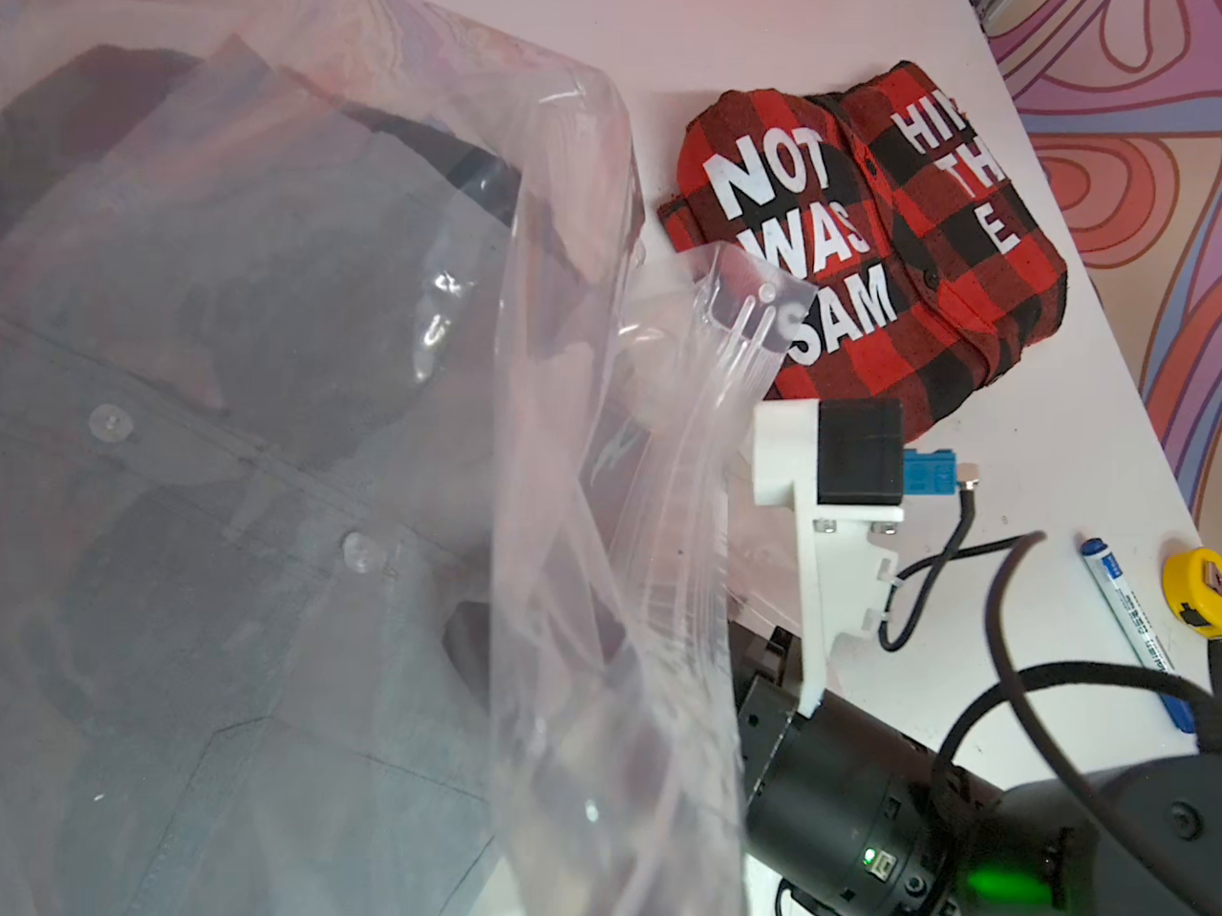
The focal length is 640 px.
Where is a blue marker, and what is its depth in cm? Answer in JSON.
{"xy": [1097, 553], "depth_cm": 46.6}
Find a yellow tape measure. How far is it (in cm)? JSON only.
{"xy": [1199, 577], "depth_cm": 48.7}
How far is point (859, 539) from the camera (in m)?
0.20
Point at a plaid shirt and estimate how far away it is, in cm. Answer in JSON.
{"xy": [925, 246], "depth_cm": 47.0}
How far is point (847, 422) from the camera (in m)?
0.20
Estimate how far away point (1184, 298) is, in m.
0.57
